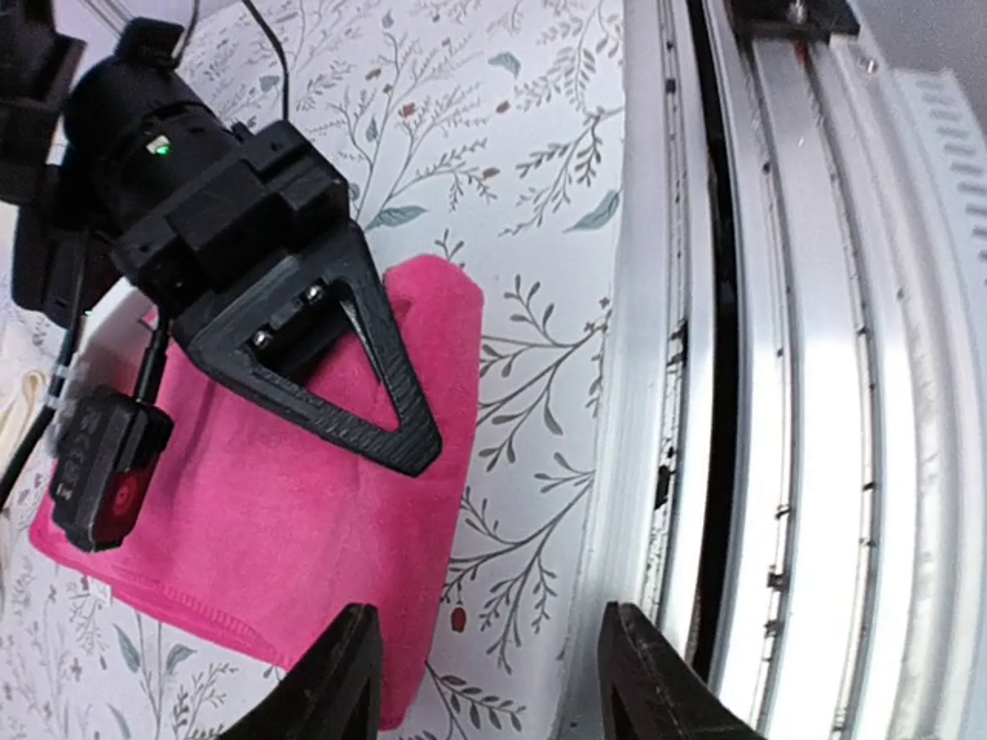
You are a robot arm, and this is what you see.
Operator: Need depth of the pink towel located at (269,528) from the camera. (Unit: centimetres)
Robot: 18.0 cm.
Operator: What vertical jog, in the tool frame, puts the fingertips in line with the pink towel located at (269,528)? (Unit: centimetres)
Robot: 4.7 cm down.
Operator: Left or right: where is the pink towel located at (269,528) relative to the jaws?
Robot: Left.
